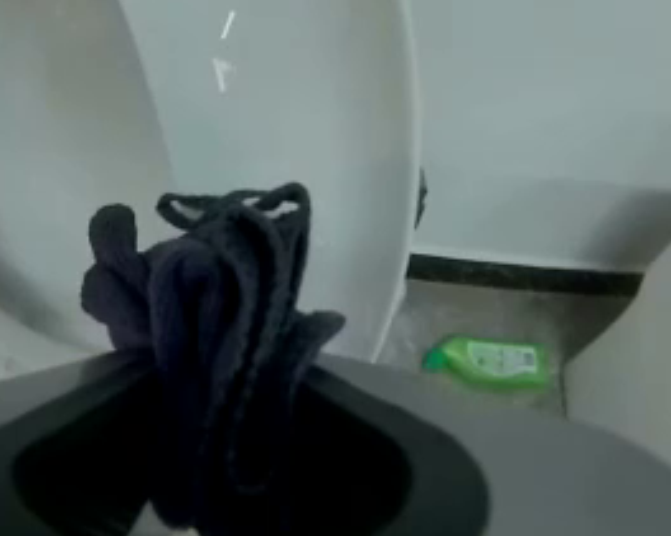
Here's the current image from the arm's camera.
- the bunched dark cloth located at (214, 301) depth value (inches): 3.6
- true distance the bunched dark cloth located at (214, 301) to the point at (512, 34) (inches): 18.8
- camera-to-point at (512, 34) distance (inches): 15.8
